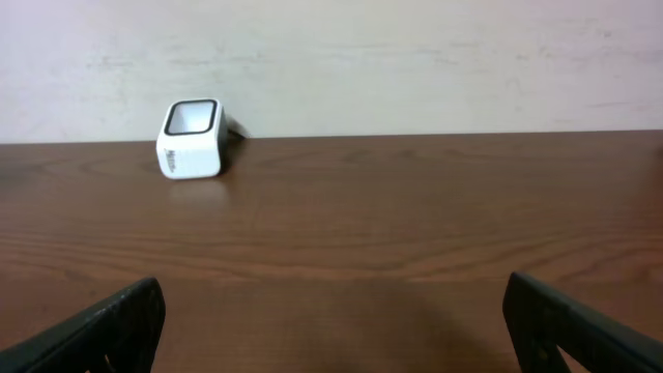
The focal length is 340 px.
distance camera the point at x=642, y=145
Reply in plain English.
The distance from the camera to the point at x=642, y=145 is 20.1 in.

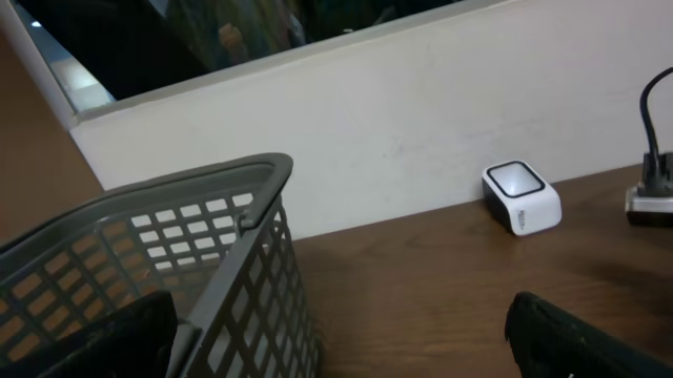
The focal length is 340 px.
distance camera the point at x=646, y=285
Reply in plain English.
The distance from the camera to the point at x=646, y=285 is 16.7 in.

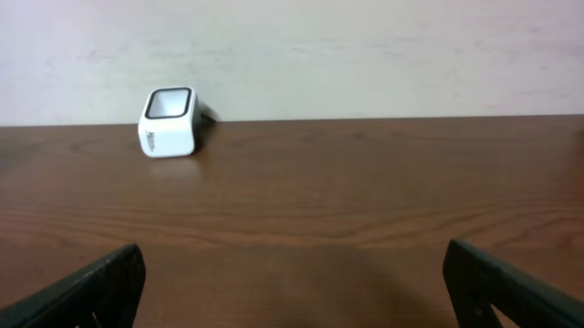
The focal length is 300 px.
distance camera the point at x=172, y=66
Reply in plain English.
The distance from the camera to the point at x=172, y=66 is 21.7 in.

